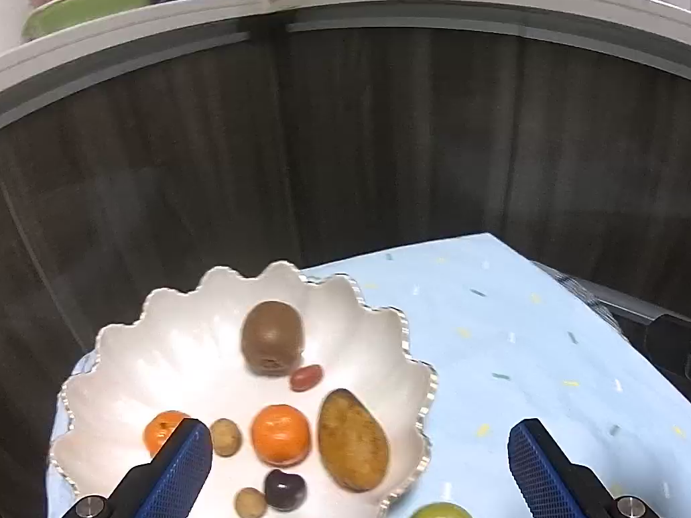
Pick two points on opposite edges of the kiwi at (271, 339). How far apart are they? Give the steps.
Actual span ≈ 5.4 cm
Edge pixels: (240, 339), (303, 339)
Apparent span = 303 - 240 = 63 px
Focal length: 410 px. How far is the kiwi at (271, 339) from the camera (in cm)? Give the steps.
Depth = focal length · actual span / apparent span = 410 · 5.4 / 63 = 35.1 cm
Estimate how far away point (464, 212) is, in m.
0.557
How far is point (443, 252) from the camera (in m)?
0.491
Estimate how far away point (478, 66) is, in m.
0.418
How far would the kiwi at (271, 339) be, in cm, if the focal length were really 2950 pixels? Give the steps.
Depth = focal length · actual span / apparent span = 2950 · 5.4 / 63 = 252.9 cm
